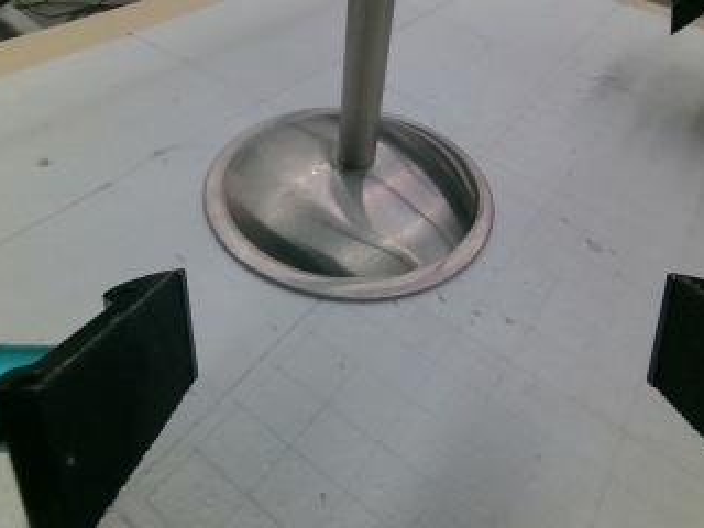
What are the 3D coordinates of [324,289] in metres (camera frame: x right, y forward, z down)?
(-0.011, 0.203, 0.011)

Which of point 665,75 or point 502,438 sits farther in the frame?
point 665,75

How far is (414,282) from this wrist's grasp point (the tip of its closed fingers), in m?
0.097

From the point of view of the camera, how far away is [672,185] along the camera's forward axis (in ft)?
0.920

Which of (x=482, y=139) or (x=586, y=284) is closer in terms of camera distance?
(x=586, y=284)

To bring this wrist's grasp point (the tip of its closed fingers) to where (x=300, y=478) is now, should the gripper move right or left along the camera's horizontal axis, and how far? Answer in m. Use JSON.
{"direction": "left", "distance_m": 0.032}

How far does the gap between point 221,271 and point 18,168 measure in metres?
0.124

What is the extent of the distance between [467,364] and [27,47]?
1.126 feet

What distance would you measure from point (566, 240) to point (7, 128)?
301 mm

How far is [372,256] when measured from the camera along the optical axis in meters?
0.218

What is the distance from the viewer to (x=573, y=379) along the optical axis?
18.6cm

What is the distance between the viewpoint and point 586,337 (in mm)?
200

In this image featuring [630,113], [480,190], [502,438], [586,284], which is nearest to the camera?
[502,438]

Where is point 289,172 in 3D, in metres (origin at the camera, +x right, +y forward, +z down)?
(-0.032, 0.251, -0.048)

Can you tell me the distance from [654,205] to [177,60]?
31.6 centimetres

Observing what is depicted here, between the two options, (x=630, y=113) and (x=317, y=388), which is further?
(x=630, y=113)

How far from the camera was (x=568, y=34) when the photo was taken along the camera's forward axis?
16.51 inches

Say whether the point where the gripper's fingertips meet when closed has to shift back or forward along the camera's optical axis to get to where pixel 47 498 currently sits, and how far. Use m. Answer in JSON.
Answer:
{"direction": "back", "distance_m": 0.054}

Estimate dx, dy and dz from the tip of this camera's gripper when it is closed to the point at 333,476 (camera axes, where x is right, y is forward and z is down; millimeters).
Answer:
(-21, 43, 62)

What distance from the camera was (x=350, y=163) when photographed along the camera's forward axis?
23.4 cm

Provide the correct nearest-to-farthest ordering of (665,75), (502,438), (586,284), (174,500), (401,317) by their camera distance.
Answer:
(174,500), (502,438), (401,317), (586,284), (665,75)

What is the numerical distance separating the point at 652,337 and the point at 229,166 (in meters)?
0.217

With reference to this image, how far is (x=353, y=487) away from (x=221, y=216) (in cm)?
13.4

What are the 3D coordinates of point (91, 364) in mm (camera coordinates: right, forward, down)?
(-35, 65, 13)

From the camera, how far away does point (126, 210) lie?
22.9 centimetres

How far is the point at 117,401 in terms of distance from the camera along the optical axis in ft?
0.233

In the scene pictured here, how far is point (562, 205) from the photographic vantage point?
259mm
